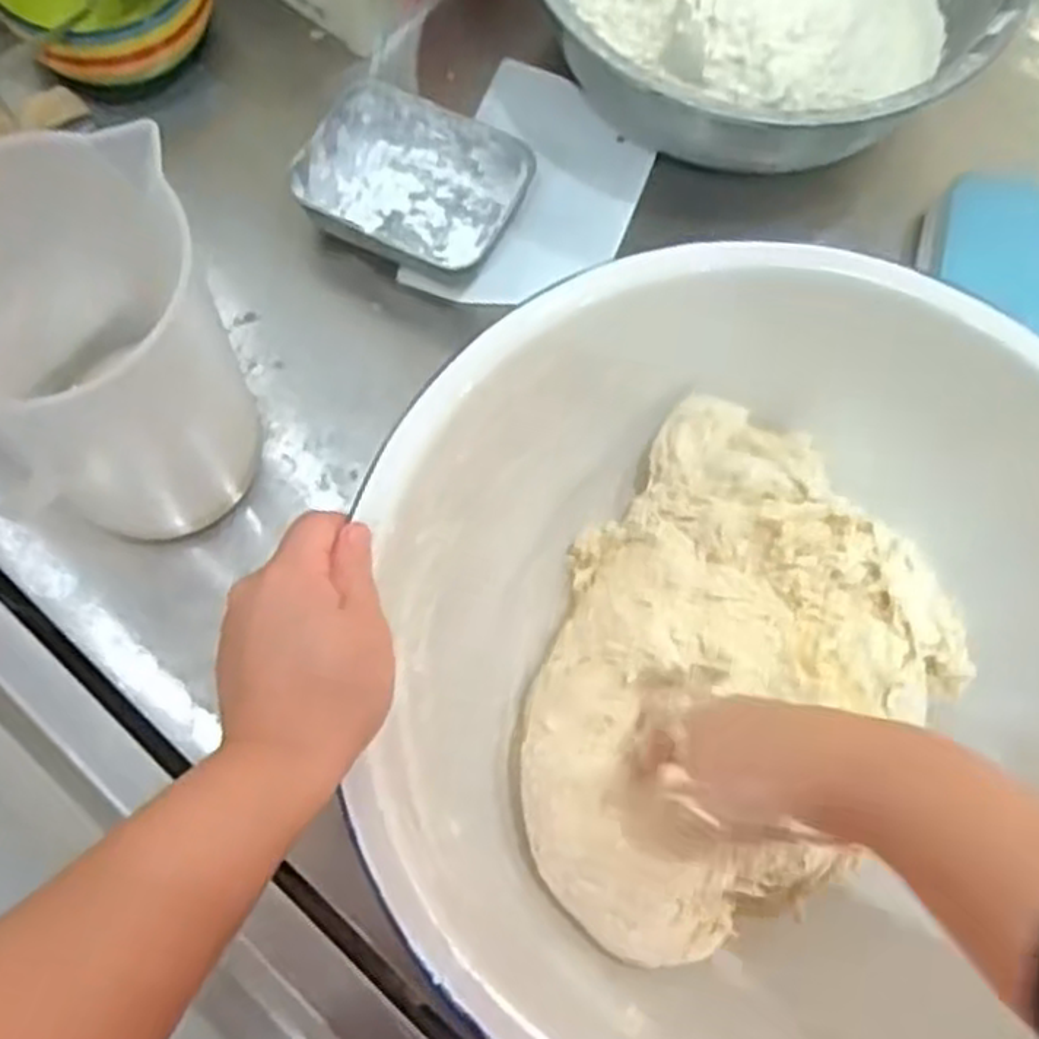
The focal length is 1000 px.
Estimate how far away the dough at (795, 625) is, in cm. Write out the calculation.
Edge pixels: (849, 499), (579, 924)
Real span ≈ 25.6 cm
Span in the image = √((849 - 579)² + (924 - 499)²) = 504 px
Depth = focal length · real span / span in the image = 1000 · 25.6 / 504 = 50.8 cm
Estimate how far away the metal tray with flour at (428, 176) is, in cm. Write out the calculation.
Edge pixels: (308, 140), (508, 223)
Real span ≈ 13.9 cm
Span in the image = √((508 - 308)² + (223 - 140)²) = 217 px
Depth = focal length · real span / span in the image = 1000 · 13.9 / 217 = 64.1 cm
